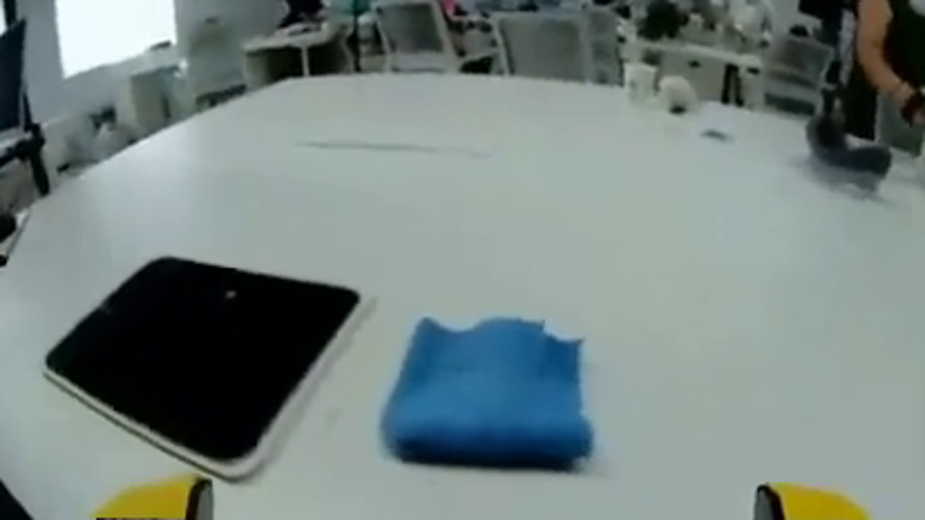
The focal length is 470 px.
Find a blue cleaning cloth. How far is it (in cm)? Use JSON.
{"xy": [483, 396], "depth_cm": 22.6}
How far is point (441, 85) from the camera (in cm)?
102.4
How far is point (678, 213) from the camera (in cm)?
44.2
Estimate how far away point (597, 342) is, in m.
0.28
